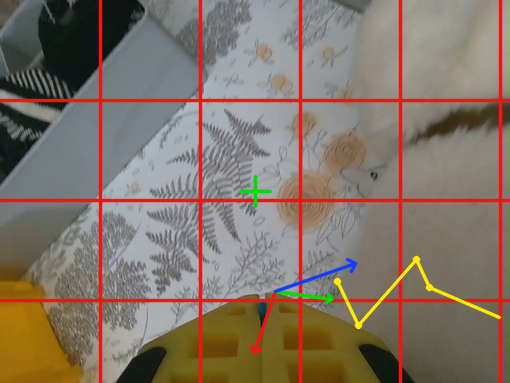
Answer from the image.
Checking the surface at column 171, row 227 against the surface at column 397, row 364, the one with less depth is the surface at column 397, row 364.
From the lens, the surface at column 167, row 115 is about 280 mm away.
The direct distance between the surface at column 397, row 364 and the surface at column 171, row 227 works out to 222 mm.
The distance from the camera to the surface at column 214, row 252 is 234 mm.
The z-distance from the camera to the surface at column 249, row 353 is 61 mm.
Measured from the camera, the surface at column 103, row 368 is 251 mm away.
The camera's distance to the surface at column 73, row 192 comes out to 276 mm.
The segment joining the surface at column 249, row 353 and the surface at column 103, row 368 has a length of 253 mm.
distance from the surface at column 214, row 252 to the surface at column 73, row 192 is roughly 146 mm
